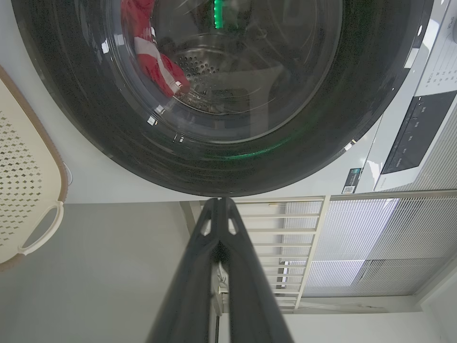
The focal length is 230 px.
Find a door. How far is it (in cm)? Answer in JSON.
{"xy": [104, 124], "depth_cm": 36.1}
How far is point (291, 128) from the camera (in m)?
0.370
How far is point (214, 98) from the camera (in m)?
0.435
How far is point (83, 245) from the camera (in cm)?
70.3
